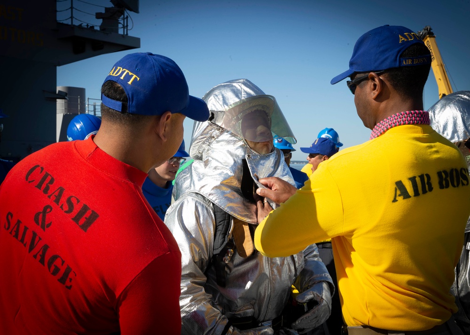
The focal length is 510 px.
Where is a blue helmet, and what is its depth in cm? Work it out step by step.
Position in the image: (82, 126)
Endpoints: (66, 134), (100, 118)
Span in pixels = sqrt((100 - 66)^2 + (134 - 118)^2) = 38 px
Actual span ≈ 19.6 cm
Distance = focal length * actual span / span in pixels = 510 * 19.6 / 38 = 263.1 cm
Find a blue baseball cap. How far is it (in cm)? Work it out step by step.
Position in the image: (153, 87)
Endpoints: (110, 71), (208, 110)
Span in pixels = sqrt((208 - 110)^2 + (110 - 71)^2) = 105 px
Actual span ≈ 25.1 cm
Distance = focal length * actual span / span in pixels = 510 * 25.1 / 105 = 121.9 cm
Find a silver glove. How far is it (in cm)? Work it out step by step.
Position in the image: (314, 307)
Endpoints: (301, 333), (325, 282)
Span in pixels = sqrt((325 - 301)^2 + (333 - 282)^2) = 56 px
Actual span ≈ 17.4 cm
Distance = focal length * actual span / span in pixels = 510 * 17.4 / 56 = 158.5 cm
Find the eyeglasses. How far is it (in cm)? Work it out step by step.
Position in the image: (359, 80)
Endpoints: (348, 87), (384, 70)
Span in pixels = sqrt((384 - 348)^2 + (87 - 70)^2) = 40 px
Actual span ≈ 11.0 cm
Distance = focal length * actual span / span in pixels = 510 * 11.0 / 40 = 140.2 cm
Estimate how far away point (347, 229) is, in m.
1.24
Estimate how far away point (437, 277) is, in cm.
127.5
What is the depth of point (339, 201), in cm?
121.7
